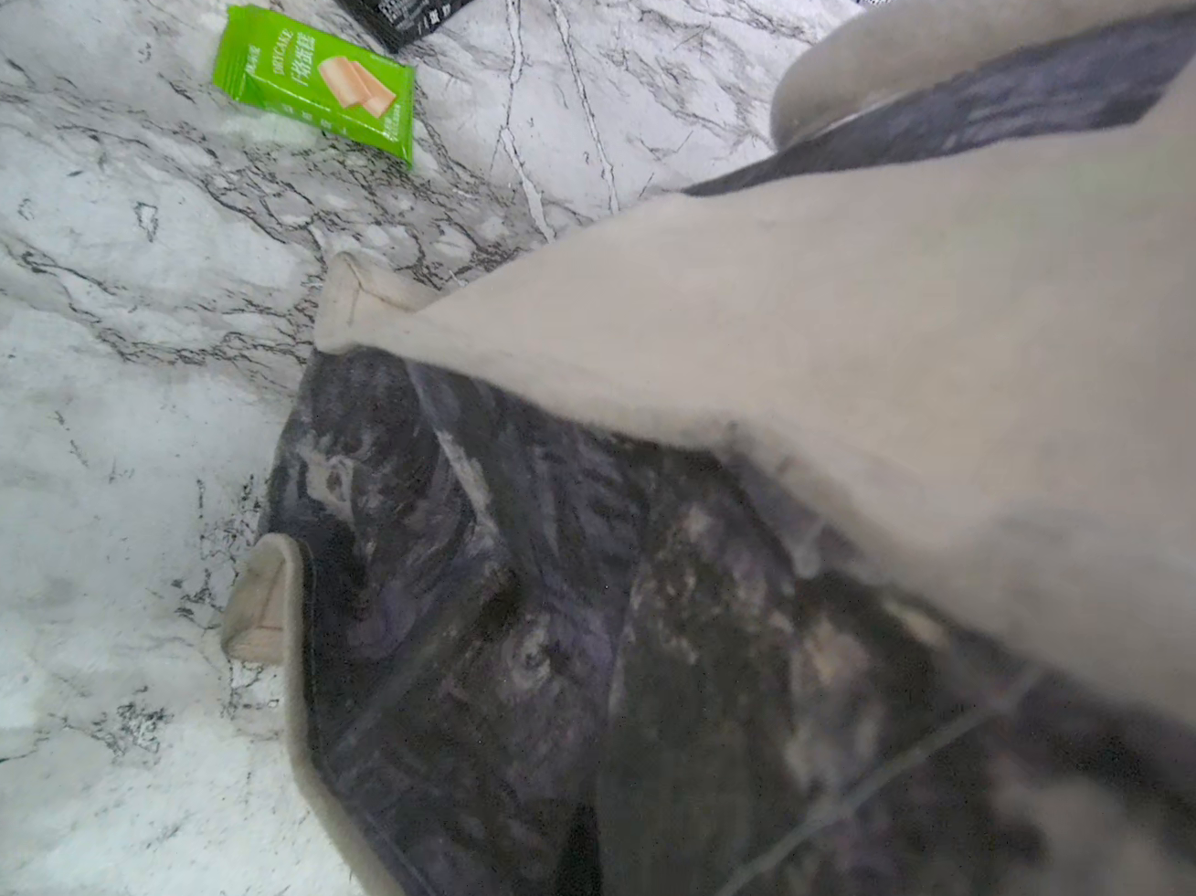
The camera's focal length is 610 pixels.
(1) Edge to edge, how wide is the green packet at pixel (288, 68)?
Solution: 42 mm.
